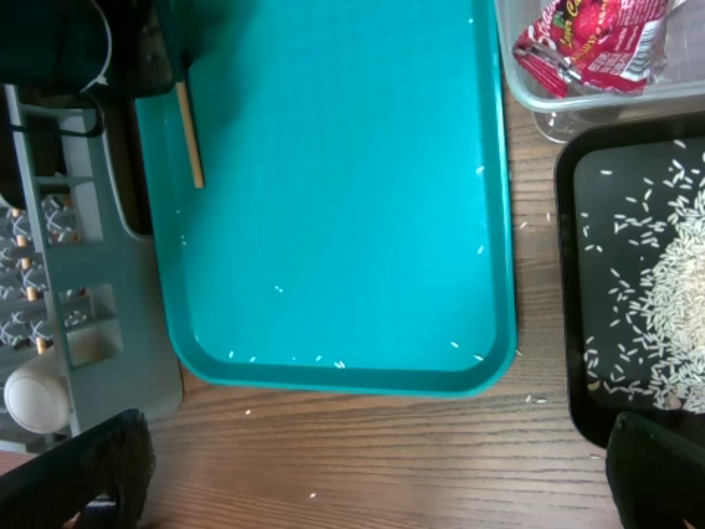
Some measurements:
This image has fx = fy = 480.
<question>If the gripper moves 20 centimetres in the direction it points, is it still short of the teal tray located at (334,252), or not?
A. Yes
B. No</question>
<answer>A</answer>
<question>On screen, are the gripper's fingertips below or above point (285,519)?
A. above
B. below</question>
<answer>A</answer>
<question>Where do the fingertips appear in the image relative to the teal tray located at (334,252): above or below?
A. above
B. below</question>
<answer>B</answer>
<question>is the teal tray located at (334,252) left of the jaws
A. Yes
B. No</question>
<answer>A</answer>
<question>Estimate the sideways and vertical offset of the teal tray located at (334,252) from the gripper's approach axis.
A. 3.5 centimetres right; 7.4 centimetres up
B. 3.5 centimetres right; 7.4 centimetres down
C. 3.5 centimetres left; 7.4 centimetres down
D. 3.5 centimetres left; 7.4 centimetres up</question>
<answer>C</answer>
